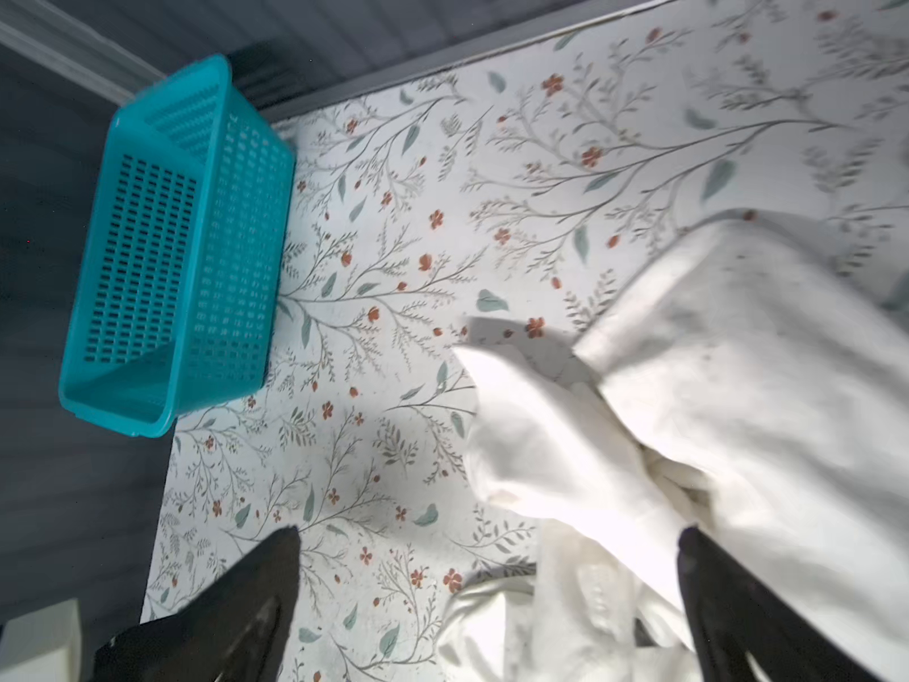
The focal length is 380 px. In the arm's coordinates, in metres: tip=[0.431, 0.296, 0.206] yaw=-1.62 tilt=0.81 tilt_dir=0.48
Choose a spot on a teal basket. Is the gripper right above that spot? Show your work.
Teal basket: pixel (196, 263)
Spot straight below the gripper: (599, 476)
Gap right in the picture ≈ -0.340 m
Gap up in the picture ≈ 0.160 m
Picture right, in the arm's axes = (cos(yaw), sin(yaw)) = (cos(-1.62), sin(-1.62)) = (-0.049, -0.999)
Picture up, in the arm's axes = (-sin(yaw), cos(yaw)) = (0.999, -0.049)
Move = gap right × picture right + gap up × picture up = -0.340 × (-0.049, -0.999) + 0.160 × (0.999, -0.049) = (0.177, 0.332) m
Target = tip + move = (0.431, 0.296) + (0.177, 0.332) = (0.608, 0.628) m
Length of the move = √(0.177² + 0.332²) = 0.376 m
Lined up (within 0.02 m)? 0.376 ≥ 0.02, so no
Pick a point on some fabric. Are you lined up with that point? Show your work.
Fabric: pixel (563, 178)
Spot straight below the gripper: (599, 476)
Gap right in the picture ≈ -0.025 m
Gap up in the picture ≈ 0.206 m
Picture right, in the arm's axes = (cos(yaw), sin(yaw)) = (cos(-1.62), sin(-1.62)) = (-0.049, -0.999)
Picture up, in the arm's axes = (-sin(yaw), cos(yaw)) = (0.999, -0.049)
Move = gap right × picture right + gap up × picture up = -0.025 × (-0.049, -0.999) + 0.206 × (0.999, -0.049) = (0.207, 0.015) m
Target = tip + move = (0.431, 0.296) + (0.207, 0.015) = (0.638, 0.311) m
Length of the move = √(0.207² + 0.015²) = 0.208 m
Lined up (within 0.02 m)? 0.208 ≥ 0.02, so no
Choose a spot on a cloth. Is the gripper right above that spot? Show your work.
Cloth: pixel (881, 493)
Spot straight below the gripper: (599, 476)
Gap right in the picture ≈ 0.112 m
Gap up in the picture ≈ 0.002 m
Picture right, in the arm's axes = (cos(yaw), sin(yaw)) = (cos(-1.62), sin(-1.62)) = (-0.049, -0.999)
Picture up, in the arm's axes = (-sin(yaw), cos(yaw)) = (0.999, -0.049)
Move = gap right × picture right + gap up × picture up = 0.112 × (-0.049, -0.999) + 0.002 × (0.999, -0.049) = (-0.003, -0.112) m
Target = tip + move = (0.431, 0.296) + (-0.003, -0.112) = (0.428, 0.184) m
Length of the move = √((-0.003)² + (-0.112)²) = 0.112 m
Lined up (within 0.02 m)? 0.112 ≥ 0.02, so no
